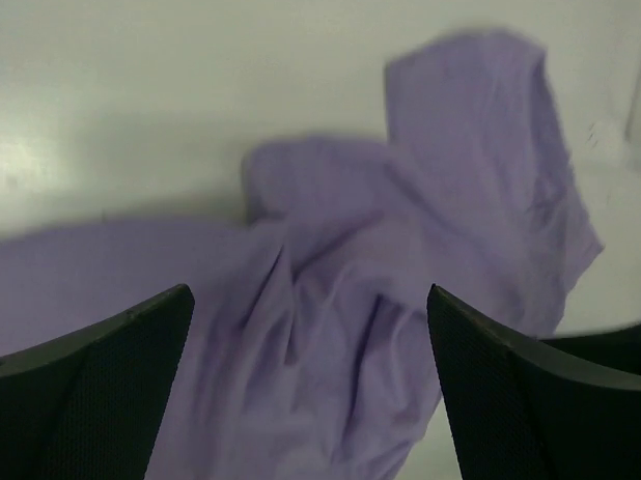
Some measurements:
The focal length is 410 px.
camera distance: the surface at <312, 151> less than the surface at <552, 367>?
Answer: Nope.
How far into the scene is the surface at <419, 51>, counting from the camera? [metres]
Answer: 0.321 meters.
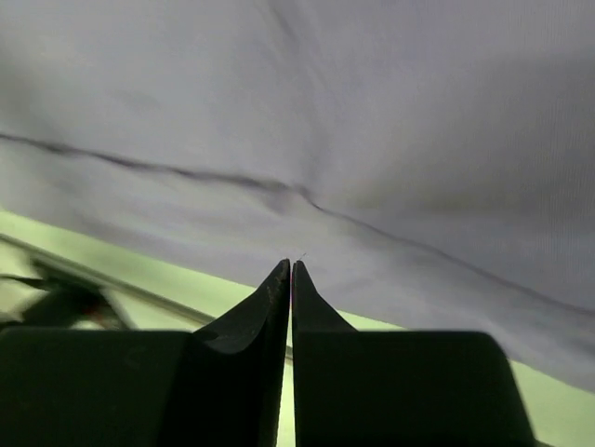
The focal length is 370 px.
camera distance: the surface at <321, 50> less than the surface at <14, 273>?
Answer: Yep.
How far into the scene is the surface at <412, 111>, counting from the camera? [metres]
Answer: 0.128 meters.
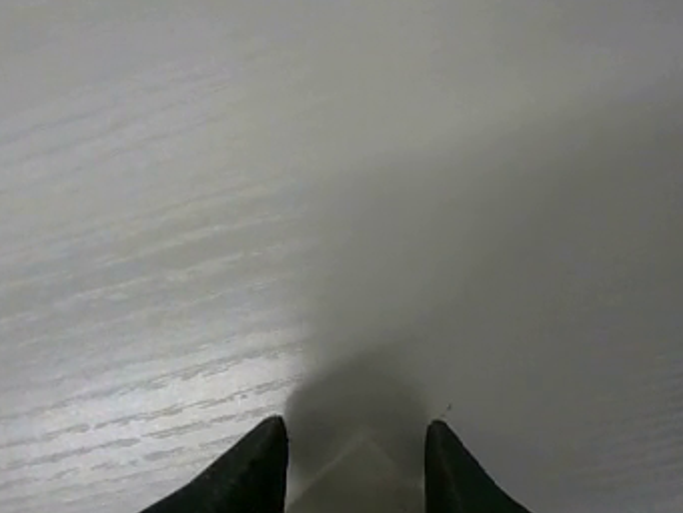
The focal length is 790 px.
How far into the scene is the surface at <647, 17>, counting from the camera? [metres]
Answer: 0.139 meters.
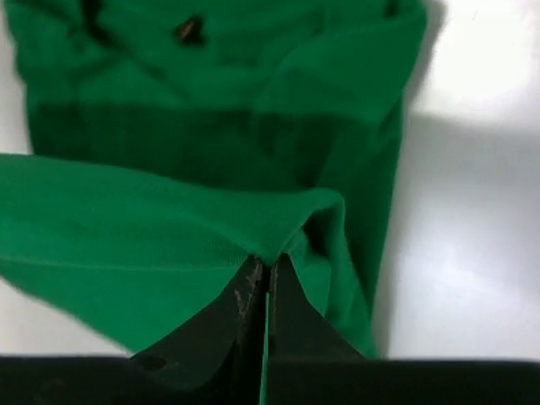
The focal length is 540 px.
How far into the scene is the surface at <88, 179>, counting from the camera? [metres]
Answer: 0.181 meters.
